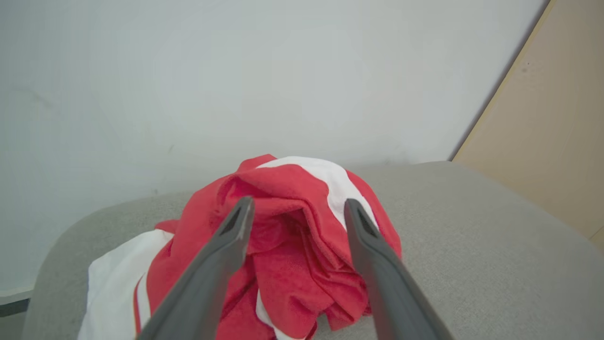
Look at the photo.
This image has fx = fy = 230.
Prompt: From where the camera is, is the spot at (429, 51) the more distant one compared to the rounded light grey fabric seat @ (472, 245)? Reply YES or NO.
Response: YES.

Prompt: please estimate depth for the spot at (314, 140)
Response: 55.1 cm.

Prompt: quick q: the spot at (412, 47) farther from cam than the spot at (446, 61)? Reply YES or NO.
Response: NO.

Prompt: For this image, determine the depth of the spot at (234, 154).
Response: 47.0 cm.

Prompt: Tell me the distance between the camera and the spot at (532, 287).
Response: 28.2 cm.

Prompt: What's the distance to the spot at (444, 178) from the camera position?
Response: 52.5 cm.

